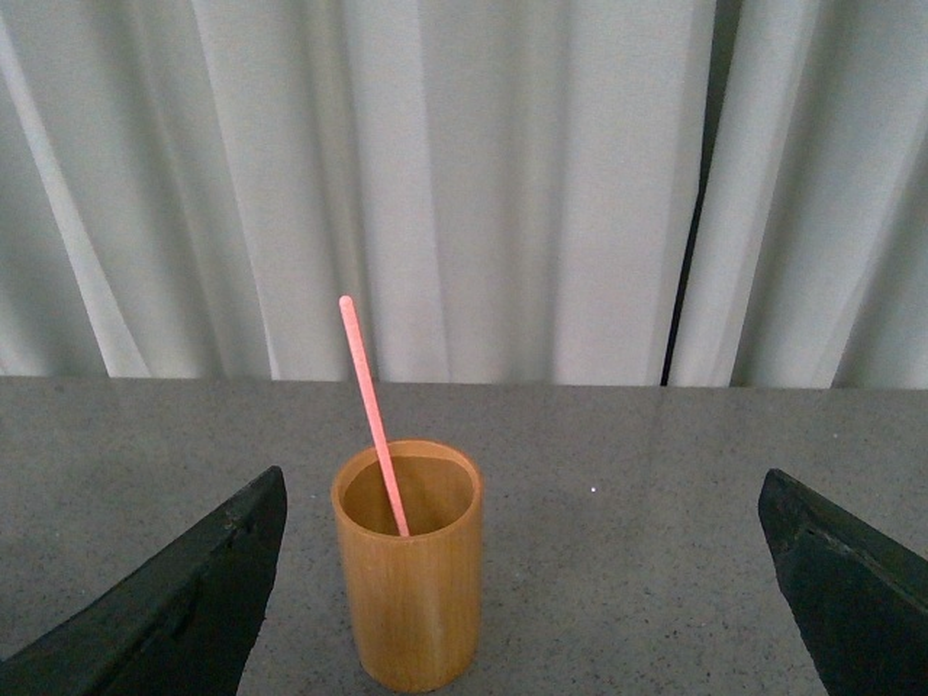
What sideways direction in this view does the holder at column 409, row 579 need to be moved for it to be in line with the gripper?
Right.
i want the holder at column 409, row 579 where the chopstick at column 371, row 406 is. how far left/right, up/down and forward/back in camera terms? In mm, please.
25 millimeters to the left, 83 millimeters up and 42 millimeters forward.
